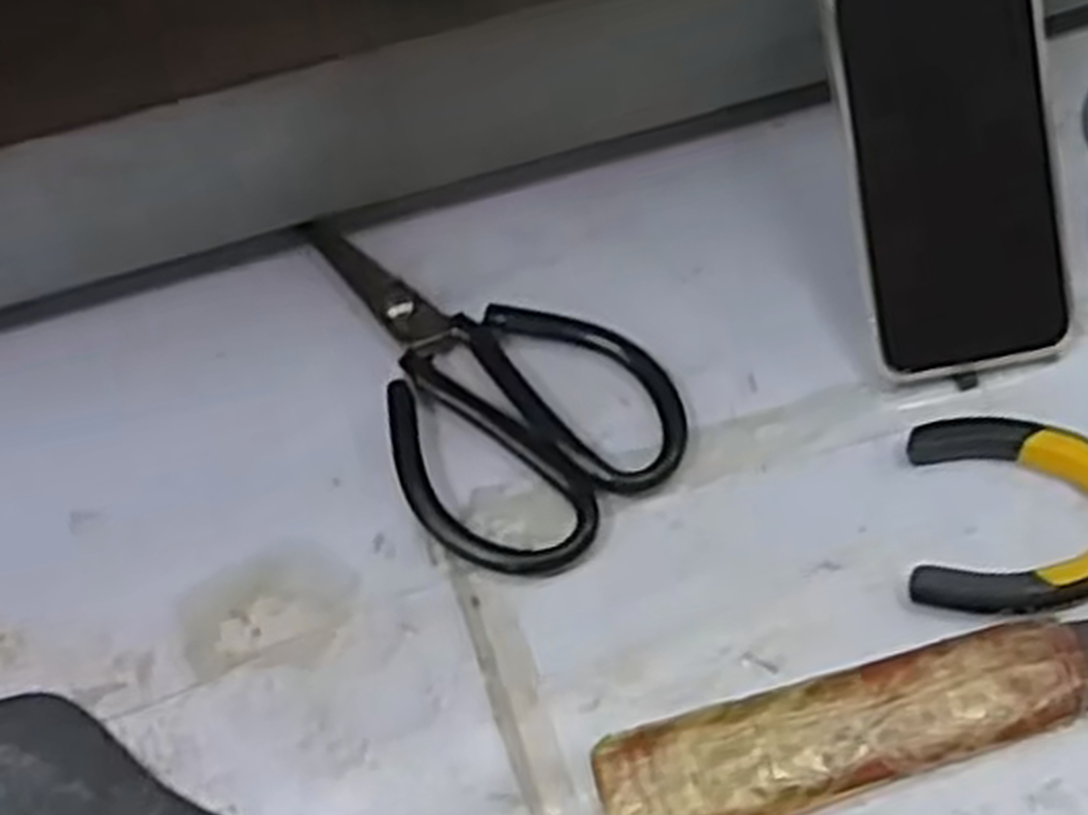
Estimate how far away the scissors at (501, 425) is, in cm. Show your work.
Edge pixels: (317, 252), (677, 387)
True size across the view ~ 13.7 cm
Size in the image = sqrt((677 - 317)**2 + (387 - 252)**2) = 384 px
Focal length ~ 1260 px
Depth = focal length * true size / size in the image = 1260 * 13.7 / 384 = 45.0 cm
